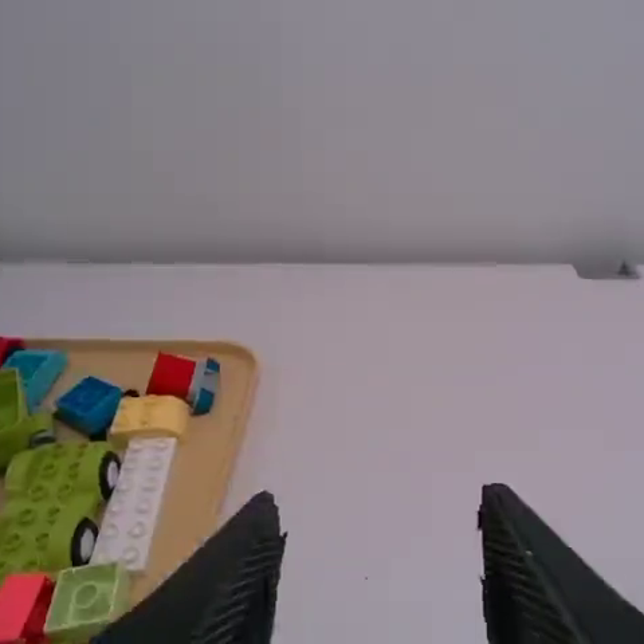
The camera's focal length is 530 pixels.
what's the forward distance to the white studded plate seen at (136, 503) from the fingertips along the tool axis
17.4 cm
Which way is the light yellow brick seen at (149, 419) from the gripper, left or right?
left
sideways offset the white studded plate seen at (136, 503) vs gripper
left 15.3 cm
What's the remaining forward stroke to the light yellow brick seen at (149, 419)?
23.0 cm
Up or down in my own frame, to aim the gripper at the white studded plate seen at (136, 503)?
down
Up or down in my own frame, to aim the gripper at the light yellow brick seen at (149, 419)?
down
